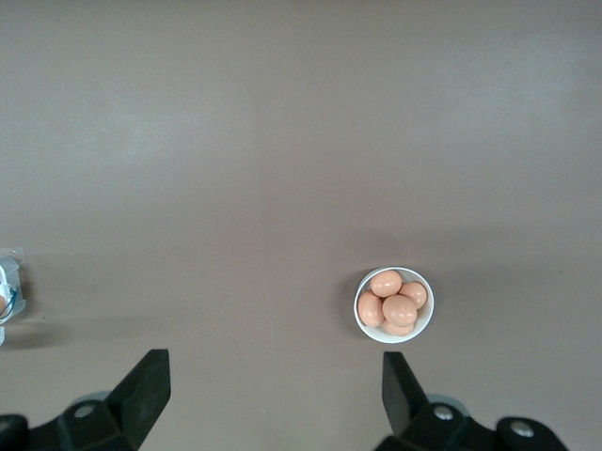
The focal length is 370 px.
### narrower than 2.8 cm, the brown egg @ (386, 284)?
No

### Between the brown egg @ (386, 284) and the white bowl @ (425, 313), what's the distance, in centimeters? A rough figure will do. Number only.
8

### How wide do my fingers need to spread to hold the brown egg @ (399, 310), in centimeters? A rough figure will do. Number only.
4

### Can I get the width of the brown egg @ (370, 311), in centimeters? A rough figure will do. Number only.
3

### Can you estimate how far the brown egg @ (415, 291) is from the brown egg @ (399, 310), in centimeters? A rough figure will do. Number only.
5

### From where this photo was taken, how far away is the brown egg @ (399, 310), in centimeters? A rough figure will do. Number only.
51

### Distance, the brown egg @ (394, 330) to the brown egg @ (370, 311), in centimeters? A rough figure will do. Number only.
5

